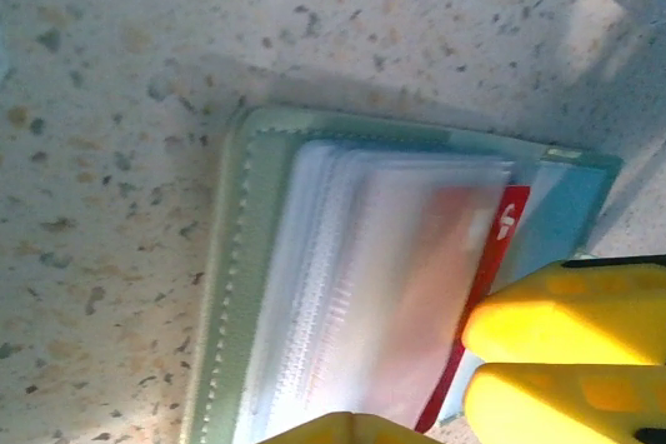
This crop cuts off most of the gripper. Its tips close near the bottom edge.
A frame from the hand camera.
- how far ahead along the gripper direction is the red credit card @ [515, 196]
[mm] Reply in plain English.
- Along where the gripper points, the separation between its tips and the red credit card @ [515, 196] is 56 millimetres.
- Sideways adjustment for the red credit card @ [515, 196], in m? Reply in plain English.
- The TCP must translate sideways to align with the red credit card @ [515, 196], by 0.043 metres right.
